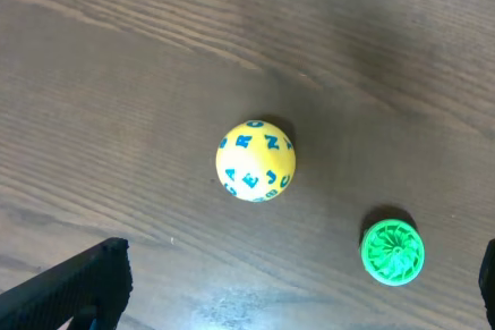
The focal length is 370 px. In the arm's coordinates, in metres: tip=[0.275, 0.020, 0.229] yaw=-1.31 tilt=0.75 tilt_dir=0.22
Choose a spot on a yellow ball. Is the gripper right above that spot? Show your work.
Yellow ball: at (256, 152)
Where the gripper would land: (288, 246)
Error right in the image: about -0.026 m
Error up in the image: about 0.069 m
Image right, in the arm's axes = (cos(yaw), sin(yaw)) = (cos(-1.31), sin(-1.31)) = (0.258, -0.966)
Image up, in the arm's axes = (-sin(yaw), cos(yaw)) = (0.966, 0.258)
Move = error right * image right + error up * image up = -0.026 * (0.258, -0.966) + 0.069 * (0.966, 0.258) = (0.060, 0.043) m
Target = tip + move = (0.275, 0.020) + (0.060, 0.043) = (0.335, 0.063) m
Length of the move = sqrt(0.060^2 + 0.043^2) = 0.074 m
Lined up (within 0.02 m)? 0.074 >= 0.02, so no
